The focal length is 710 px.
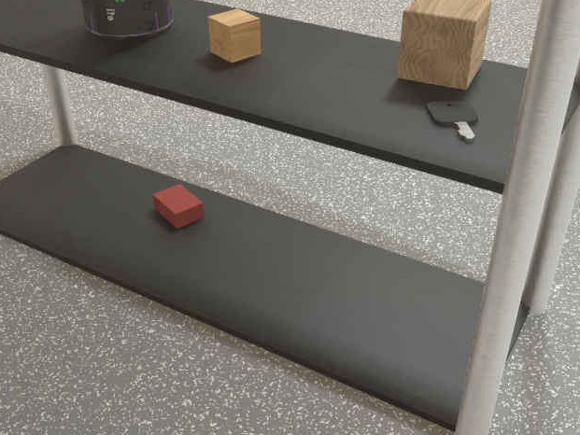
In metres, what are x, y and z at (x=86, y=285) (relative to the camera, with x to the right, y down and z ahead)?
(-0.172, 0.057, 0.602)

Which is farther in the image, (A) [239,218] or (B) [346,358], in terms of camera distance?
(A) [239,218]

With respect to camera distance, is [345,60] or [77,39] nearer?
[345,60]

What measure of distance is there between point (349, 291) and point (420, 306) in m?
0.059

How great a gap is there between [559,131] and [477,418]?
0.662 feet

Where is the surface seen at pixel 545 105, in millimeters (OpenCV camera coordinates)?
(115, -51, 319)

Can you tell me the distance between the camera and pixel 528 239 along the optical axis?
1.189 ft

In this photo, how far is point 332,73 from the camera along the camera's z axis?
47.5 centimetres

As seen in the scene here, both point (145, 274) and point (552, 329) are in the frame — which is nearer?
point (552, 329)

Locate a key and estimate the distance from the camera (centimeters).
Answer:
[454, 117], 41.5 centimeters

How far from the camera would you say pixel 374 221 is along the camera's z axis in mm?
675

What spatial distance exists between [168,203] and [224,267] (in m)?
0.094

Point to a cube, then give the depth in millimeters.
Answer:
(234, 35), 481 millimeters

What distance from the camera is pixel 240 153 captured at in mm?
782

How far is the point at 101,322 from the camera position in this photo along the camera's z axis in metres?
0.565

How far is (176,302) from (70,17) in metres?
0.242

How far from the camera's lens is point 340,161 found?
768 millimetres

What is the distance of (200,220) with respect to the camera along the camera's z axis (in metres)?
0.666

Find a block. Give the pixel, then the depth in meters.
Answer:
(178, 205), 0.658 meters

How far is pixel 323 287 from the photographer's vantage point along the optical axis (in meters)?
0.587
